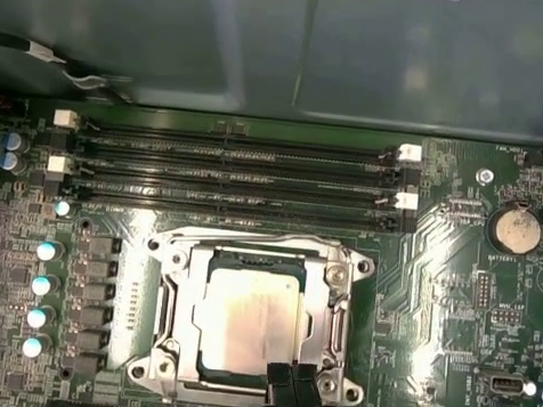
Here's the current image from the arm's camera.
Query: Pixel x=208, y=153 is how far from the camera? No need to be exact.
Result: Pixel x=208, y=153 sits about 20 centimetres away.
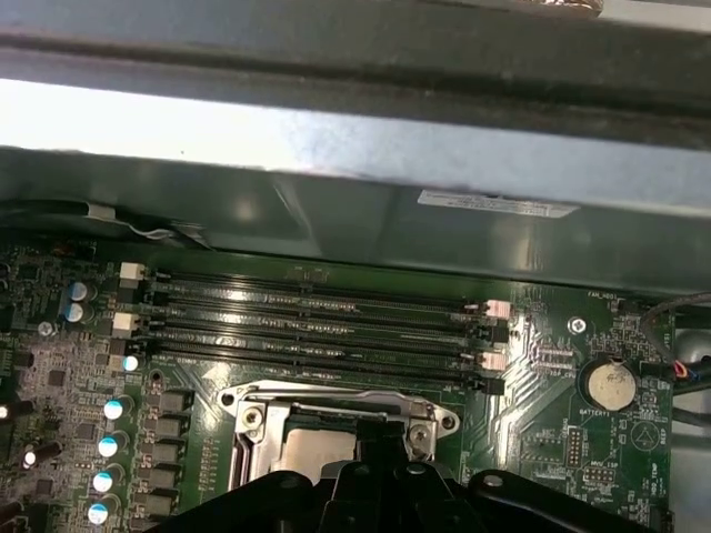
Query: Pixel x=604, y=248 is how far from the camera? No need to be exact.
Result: Pixel x=604, y=248 sits about 12 centimetres away.
